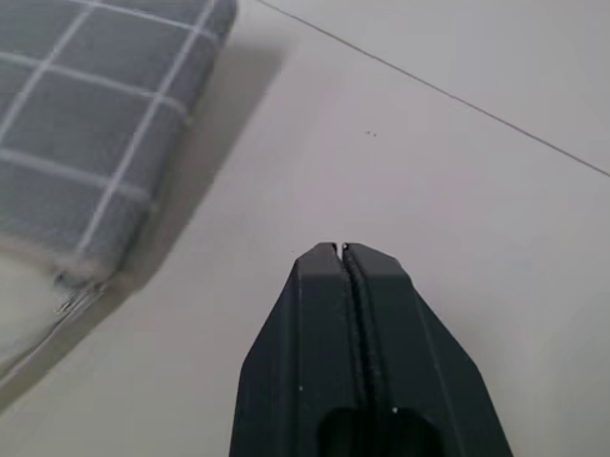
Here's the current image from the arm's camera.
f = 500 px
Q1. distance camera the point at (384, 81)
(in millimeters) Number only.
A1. 218

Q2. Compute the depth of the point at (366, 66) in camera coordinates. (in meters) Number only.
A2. 0.224

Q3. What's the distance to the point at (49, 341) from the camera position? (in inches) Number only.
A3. 5.2

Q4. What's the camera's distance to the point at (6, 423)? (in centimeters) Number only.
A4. 12.0

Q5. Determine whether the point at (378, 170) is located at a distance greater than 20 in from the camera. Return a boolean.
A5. false

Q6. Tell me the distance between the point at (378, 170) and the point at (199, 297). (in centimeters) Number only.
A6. 8.2

